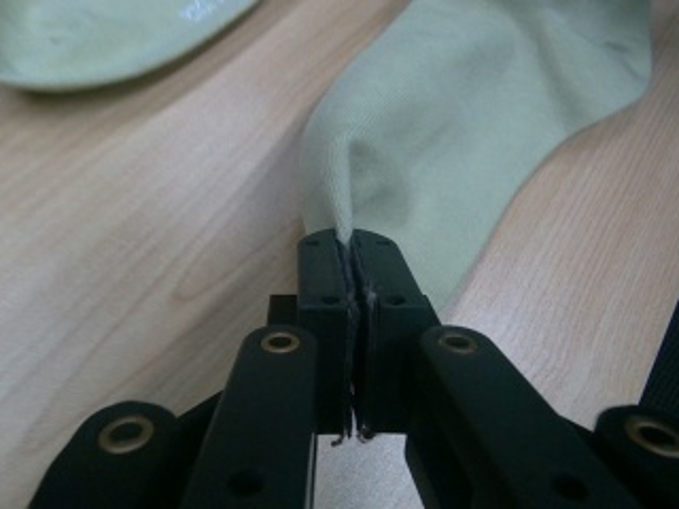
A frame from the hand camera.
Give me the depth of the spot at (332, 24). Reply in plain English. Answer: 0.185 m or so.
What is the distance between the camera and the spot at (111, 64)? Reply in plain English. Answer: Roughly 0.151 m.
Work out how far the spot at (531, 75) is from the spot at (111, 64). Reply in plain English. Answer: Around 0.160 m, point to point.
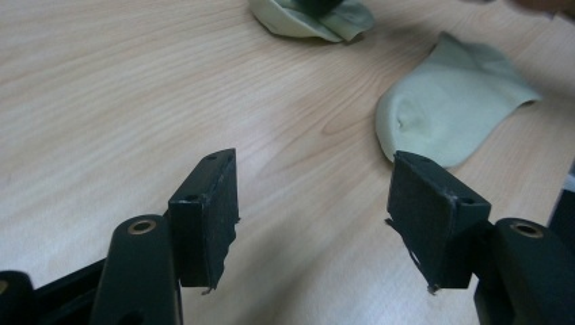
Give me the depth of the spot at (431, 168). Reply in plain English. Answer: 0.085 m or so.
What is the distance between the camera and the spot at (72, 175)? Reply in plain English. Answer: Roughly 0.129 m.
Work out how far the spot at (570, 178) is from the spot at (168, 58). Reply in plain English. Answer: Around 0.278 m, point to point.
